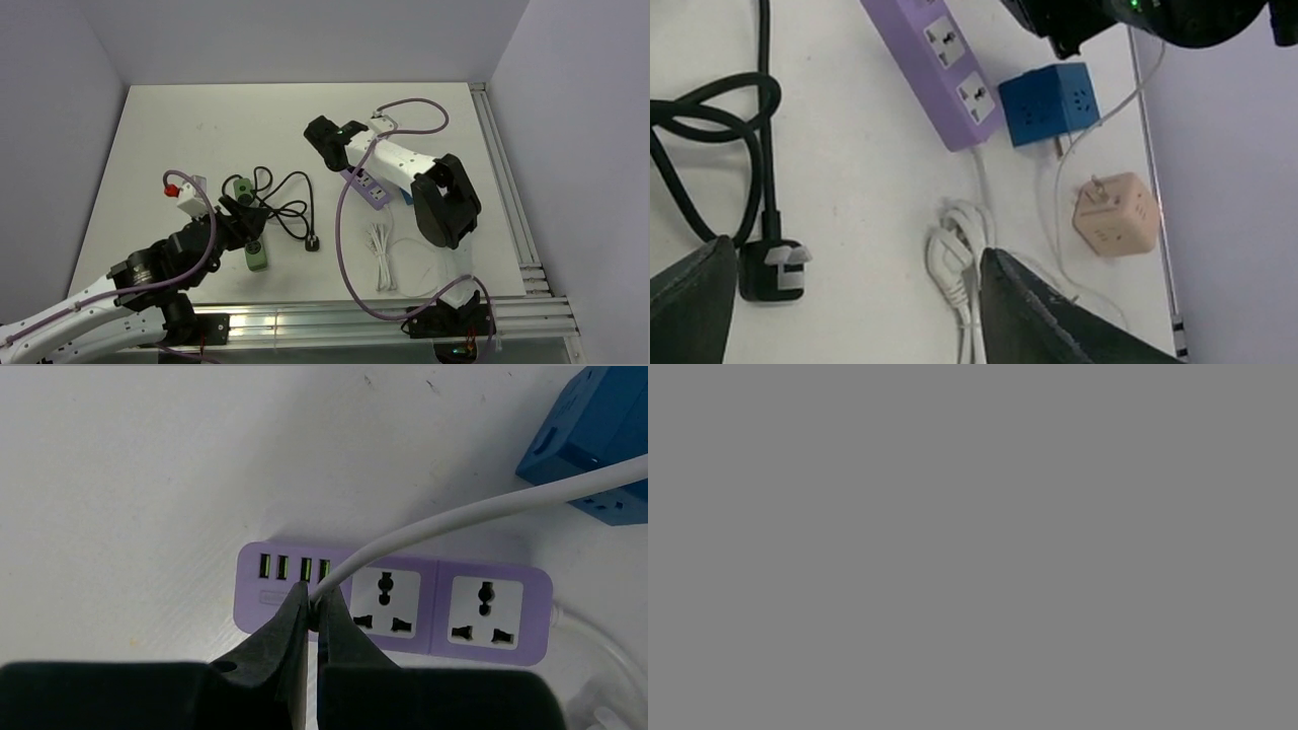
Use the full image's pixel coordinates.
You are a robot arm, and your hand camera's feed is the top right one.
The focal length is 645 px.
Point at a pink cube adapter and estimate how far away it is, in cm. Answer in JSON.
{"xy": [1115, 215], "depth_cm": 57.6}
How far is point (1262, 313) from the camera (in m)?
0.719
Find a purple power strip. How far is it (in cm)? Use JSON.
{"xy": [934, 64], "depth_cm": 46.8}
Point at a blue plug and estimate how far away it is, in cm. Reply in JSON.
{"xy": [1049, 102], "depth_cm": 53.6}
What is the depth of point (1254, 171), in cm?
73.4
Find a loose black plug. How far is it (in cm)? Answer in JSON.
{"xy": [774, 271], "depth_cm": 36.2}
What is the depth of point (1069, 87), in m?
0.537
